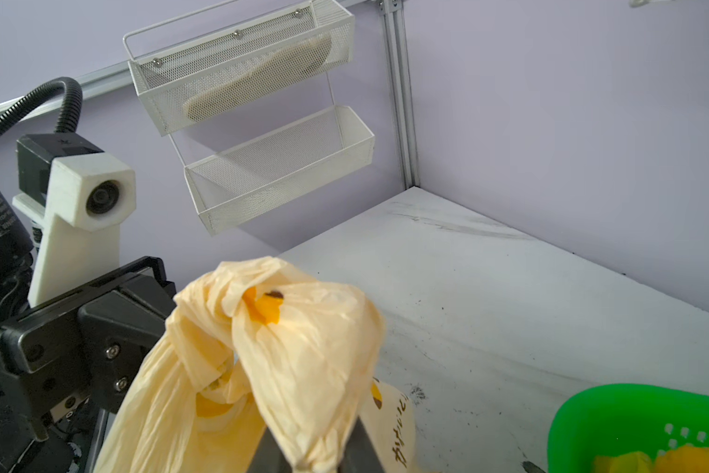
Question: how far is the bag at x=265, y=355 off the gripper line vertically in the hand cam
Answer: 2.8 centimetres up

Question: Are my fingertips within 50 centimetres of the green basket at x=616, y=419? Return a boolean.
Answer: true

Question: Horizontal alignment with the bag at x=265, y=355 requires moving which way, left or right?
Answer: left

